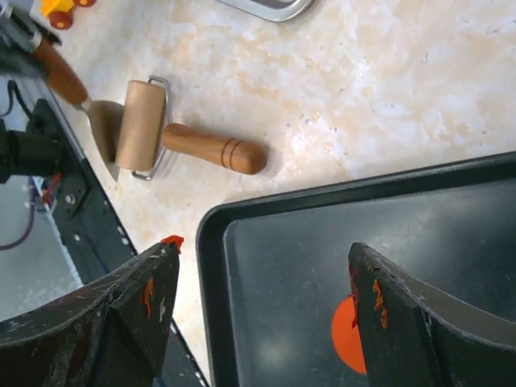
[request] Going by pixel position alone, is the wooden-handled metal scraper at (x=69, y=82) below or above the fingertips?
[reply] In the photo, the wooden-handled metal scraper at (x=69, y=82) is above the fingertips.
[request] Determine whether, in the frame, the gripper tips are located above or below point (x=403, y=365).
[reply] In the frame, the gripper tips are above point (x=403, y=365).
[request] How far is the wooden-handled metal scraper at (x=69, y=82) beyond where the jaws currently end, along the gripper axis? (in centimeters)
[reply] Roughly 20.5 cm.
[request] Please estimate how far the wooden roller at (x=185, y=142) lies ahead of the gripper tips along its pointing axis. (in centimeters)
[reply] Around 20.8 cm forward.
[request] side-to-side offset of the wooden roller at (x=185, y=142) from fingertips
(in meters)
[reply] Estimate: 0.079 m left.
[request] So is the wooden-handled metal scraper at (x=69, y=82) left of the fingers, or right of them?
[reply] Left, as far as I can tell.
